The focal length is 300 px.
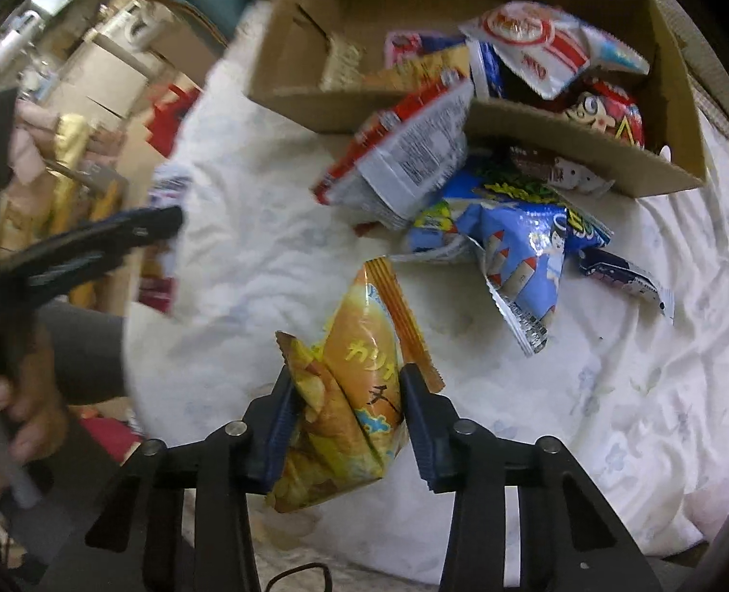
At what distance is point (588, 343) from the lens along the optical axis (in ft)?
0.476

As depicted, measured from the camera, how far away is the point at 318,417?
92 millimetres

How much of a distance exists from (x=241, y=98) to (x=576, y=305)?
391 mm

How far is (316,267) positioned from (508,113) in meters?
0.156

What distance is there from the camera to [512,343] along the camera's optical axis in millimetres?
161

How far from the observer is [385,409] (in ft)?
0.322

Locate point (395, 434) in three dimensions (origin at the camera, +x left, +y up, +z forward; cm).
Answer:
(-1.2, -5.1, 10.0)

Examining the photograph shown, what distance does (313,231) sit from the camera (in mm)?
211

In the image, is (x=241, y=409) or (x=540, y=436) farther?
(x=241, y=409)

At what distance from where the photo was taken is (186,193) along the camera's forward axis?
6.14 inches

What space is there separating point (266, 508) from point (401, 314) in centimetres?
19.3

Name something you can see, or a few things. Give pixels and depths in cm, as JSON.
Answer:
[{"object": "yellow-orange snack bag", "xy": [348, 400], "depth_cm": 9.9}]

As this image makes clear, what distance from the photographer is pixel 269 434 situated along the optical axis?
0.243 feet

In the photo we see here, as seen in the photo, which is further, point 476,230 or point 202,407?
point 202,407

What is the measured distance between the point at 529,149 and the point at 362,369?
0.159 metres

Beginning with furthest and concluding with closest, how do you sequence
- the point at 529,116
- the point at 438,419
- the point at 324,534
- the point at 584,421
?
the point at 324,534, the point at 584,421, the point at 529,116, the point at 438,419

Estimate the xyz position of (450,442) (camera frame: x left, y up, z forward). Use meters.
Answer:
(-0.024, -0.041, 0.073)

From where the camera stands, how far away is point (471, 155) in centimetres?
16.4
